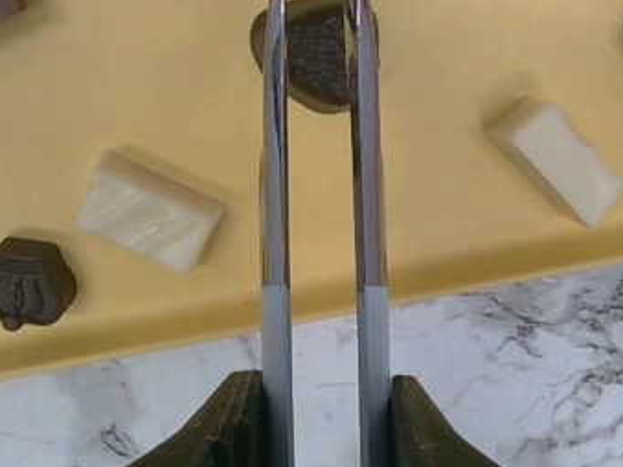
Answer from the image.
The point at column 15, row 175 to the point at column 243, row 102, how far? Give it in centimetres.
6.6 cm
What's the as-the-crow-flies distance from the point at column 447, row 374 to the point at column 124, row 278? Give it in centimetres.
10.6 cm
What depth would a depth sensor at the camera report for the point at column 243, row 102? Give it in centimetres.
20.2 cm
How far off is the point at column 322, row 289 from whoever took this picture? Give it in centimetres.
21.7 cm
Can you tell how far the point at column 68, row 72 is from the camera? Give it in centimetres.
19.8 cm
